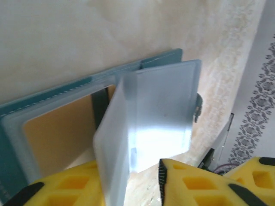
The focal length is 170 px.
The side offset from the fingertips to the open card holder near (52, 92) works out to 1.6 inches left.
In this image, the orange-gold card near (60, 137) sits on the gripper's left.
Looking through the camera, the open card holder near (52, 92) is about 3.2 inches away.
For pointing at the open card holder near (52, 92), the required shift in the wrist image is up.
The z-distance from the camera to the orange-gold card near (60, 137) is 3.5 inches.
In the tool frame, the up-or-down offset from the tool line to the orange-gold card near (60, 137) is 0.7 inches up.
